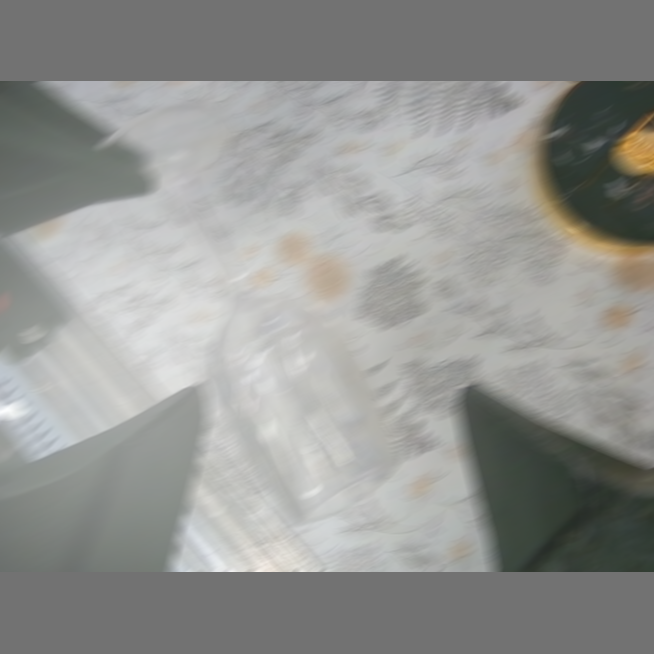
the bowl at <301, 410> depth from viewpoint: 8 inches
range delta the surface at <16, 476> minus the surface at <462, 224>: -13 inches
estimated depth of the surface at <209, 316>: 17 inches
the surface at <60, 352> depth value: 18 inches
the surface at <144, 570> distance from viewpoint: 4 inches
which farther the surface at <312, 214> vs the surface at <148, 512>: the surface at <312, 214>
